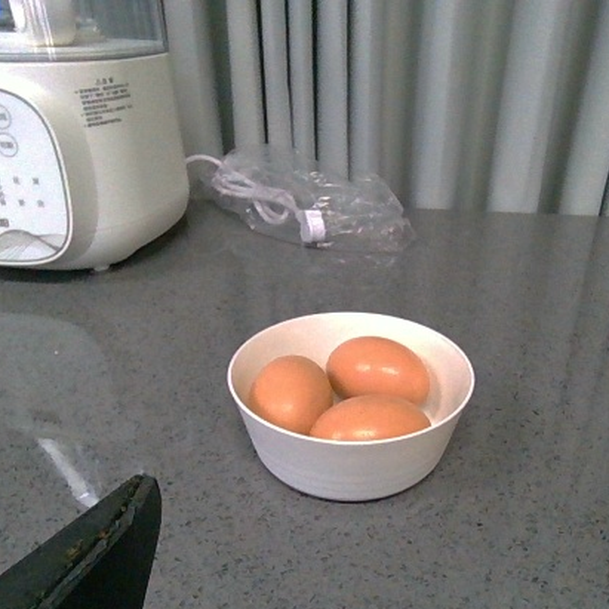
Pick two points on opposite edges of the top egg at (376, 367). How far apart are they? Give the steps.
Actual size ≈ 5.4 cm
Edges: (326, 363), (428, 373)
Apparent size = √((428 − 326)² + (373 − 363)²) = 102 px
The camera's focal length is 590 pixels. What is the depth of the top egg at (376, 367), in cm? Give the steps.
Depth = focal length × actual size ÷ apparent size = 590 × 5.4 ÷ 102 = 31.2 cm
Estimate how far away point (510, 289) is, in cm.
49.2
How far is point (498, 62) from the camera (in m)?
0.638
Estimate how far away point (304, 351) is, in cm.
33.0
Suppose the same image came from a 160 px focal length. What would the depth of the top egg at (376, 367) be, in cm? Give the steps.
Depth = focal length × actual size ÷ apparent size = 160 × 5.4 ÷ 102 = 8.5 cm
